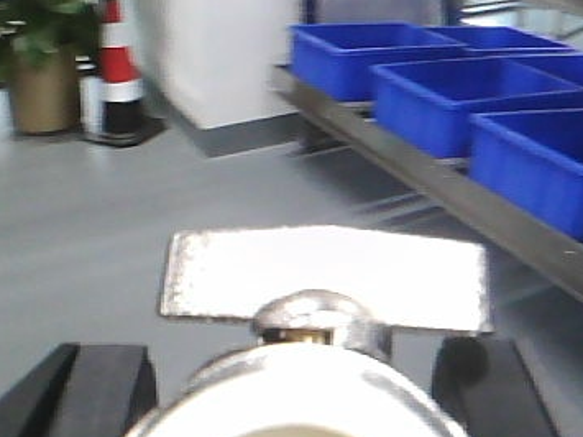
Which one is farther, camera-wise: the surface at [15, 81] or the surface at [495, 63]? Tell me briefly. Answer: the surface at [15, 81]
Tell which is farther away: the surface at [524, 225] or the surface at [128, 202]. Tell me briefly. Answer: The surface at [128, 202], it's more distant.
Depth-wise, which is further back, the surface at [375, 0] or the surface at [393, 132]? Tell me briefly. Answer: The surface at [375, 0], by depth.
Tell me how far it is between the surface at [495, 63] and the surface at [375, 0]. Tell me briefly. Answer: I get 0.59m.
Judging from the image, how far is the surface at [541, 73] from the surface at [393, 132]? Tell me briefly. Answer: Roughly 0.47m in a straight line.
Could you check if the surface at [541, 73] is closer to the camera than 4.1m? Reply YES or NO. Answer: YES
